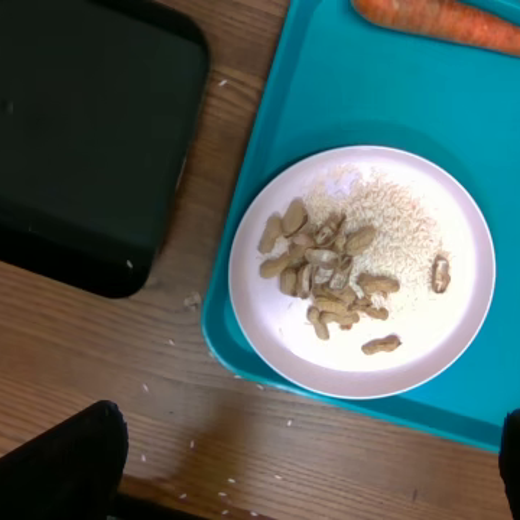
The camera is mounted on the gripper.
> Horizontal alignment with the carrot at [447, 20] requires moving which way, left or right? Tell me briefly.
Right, no doubt.
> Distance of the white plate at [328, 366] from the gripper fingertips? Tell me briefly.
27.3 cm, roughly.
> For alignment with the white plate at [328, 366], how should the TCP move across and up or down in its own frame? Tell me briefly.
Move the gripper 1.0 cm right and 16.1 cm down.
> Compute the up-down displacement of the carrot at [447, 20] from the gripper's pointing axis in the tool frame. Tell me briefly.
The carrot at [447, 20] is 7.9 cm up.
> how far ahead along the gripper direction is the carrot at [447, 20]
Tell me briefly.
24.6 cm more.
